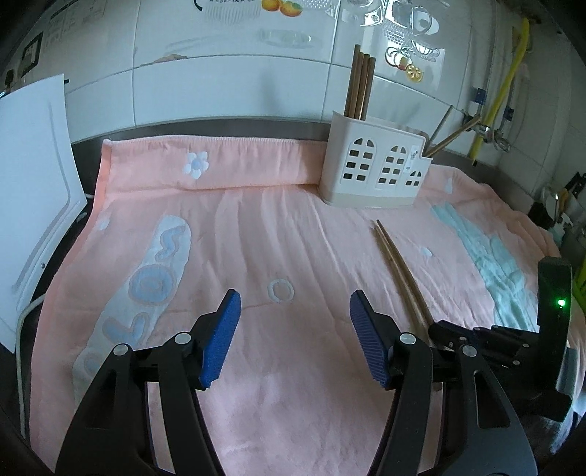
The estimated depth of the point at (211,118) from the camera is 31 cm.
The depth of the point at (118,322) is 16 cm.
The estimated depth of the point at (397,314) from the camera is 21 cm.
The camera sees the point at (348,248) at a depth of 28 cm.
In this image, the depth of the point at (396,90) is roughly 33 cm.
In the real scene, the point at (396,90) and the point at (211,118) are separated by 34 cm, point to point.
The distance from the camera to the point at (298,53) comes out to 27 cm.
